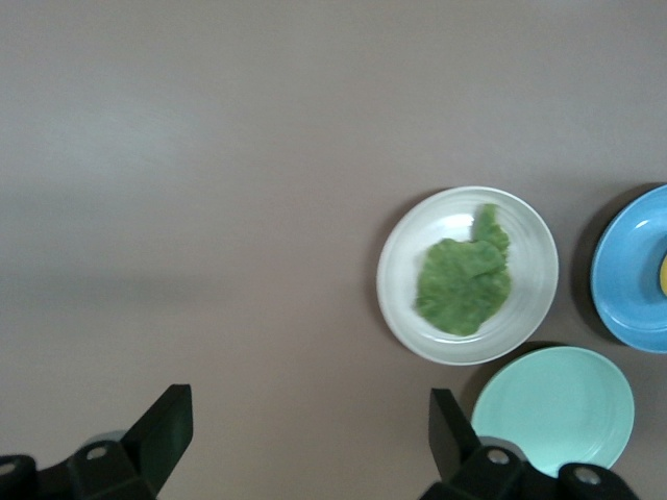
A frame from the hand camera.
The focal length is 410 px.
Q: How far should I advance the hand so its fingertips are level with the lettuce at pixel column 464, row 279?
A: 27.3 cm
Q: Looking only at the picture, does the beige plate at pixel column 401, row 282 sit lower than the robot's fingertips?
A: no
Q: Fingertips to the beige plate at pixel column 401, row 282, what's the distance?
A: 28.2 cm
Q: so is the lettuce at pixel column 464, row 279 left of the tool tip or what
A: no
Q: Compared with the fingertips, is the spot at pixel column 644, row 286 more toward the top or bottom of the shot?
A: top
